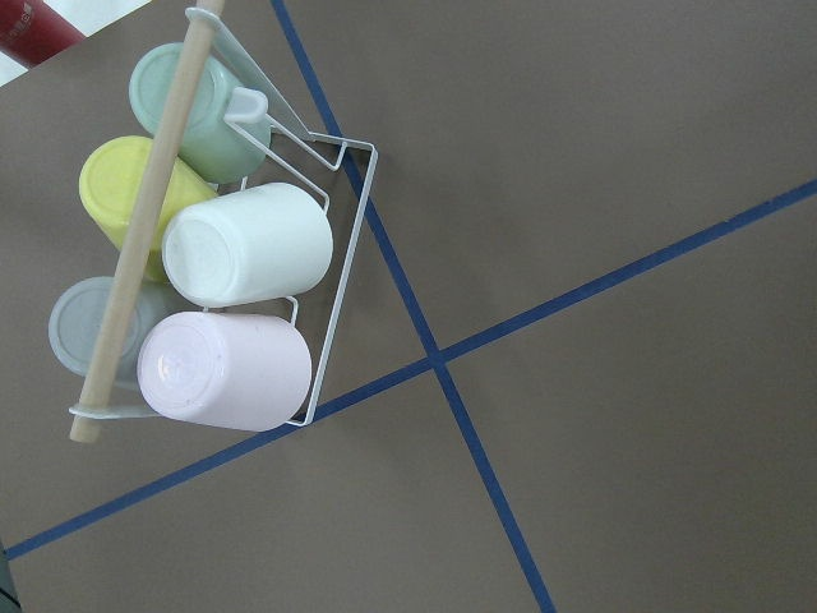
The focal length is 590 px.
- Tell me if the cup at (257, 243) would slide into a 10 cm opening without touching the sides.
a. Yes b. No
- a
